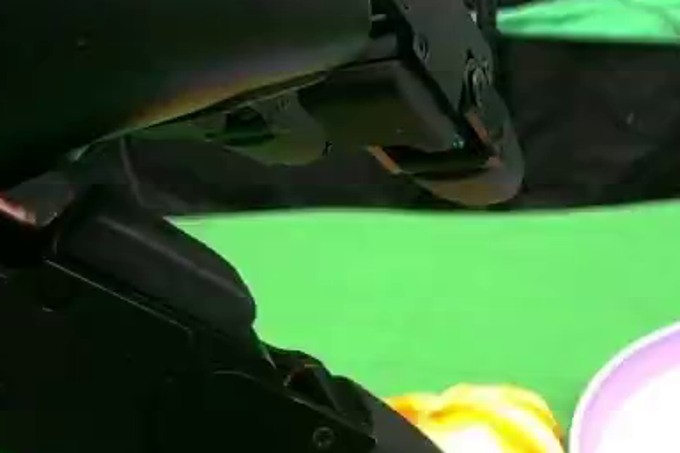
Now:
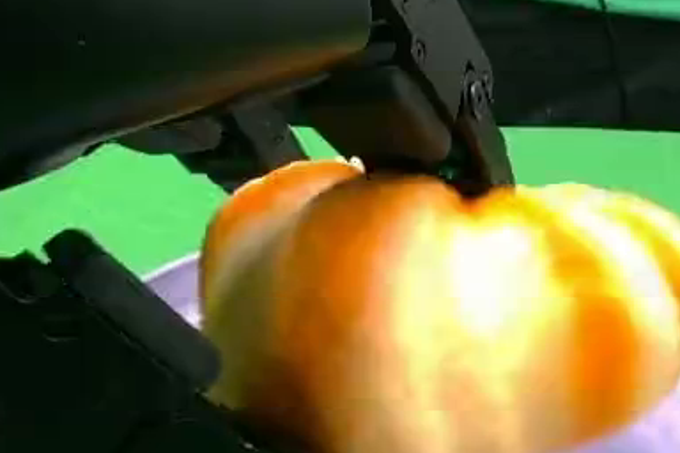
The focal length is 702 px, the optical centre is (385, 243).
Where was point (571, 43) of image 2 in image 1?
out of view
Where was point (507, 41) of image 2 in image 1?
out of view
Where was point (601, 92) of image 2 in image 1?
out of view
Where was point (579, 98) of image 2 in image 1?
out of view
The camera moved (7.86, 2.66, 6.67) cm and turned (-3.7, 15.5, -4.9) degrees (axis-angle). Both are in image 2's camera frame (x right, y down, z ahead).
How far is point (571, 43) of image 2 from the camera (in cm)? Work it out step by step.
Same point in image 1: out of view, so can't triangulate
Estimated depth ≈ 80.5 cm
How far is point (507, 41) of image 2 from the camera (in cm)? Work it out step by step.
Same point in image 1: out of view, so can't triangulate
Estimated depth ≈ 80.5 cm
